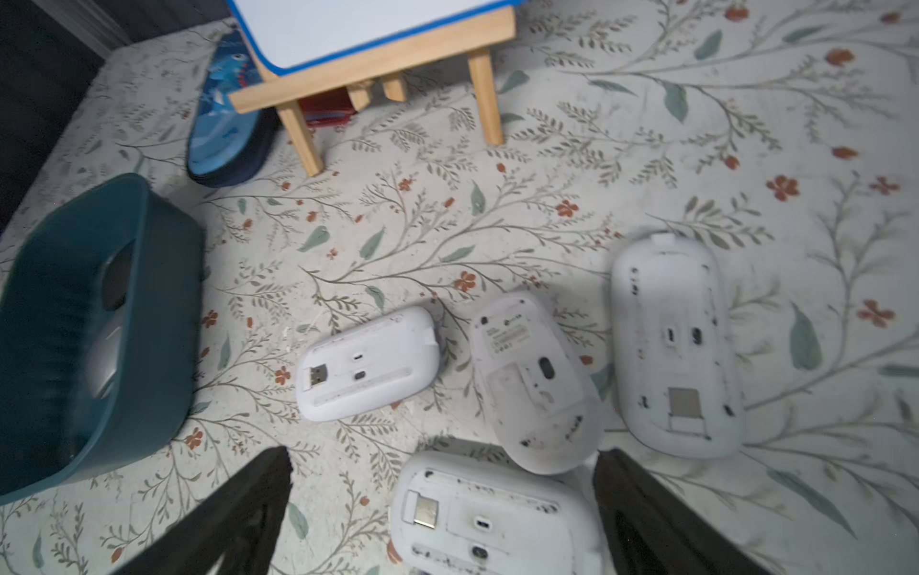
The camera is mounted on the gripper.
### Forward distance along the gripper's pointing direction, fingertips to the white mouse seen at (537, 390) in cm? Roughly is fine.
7 centimeters or so.

### Looking at the image, how far left or right of the fingertips is the white mouse seen at (537, 390) in cm? Roughly is fine.
I'd say 5 centimeters to the right.

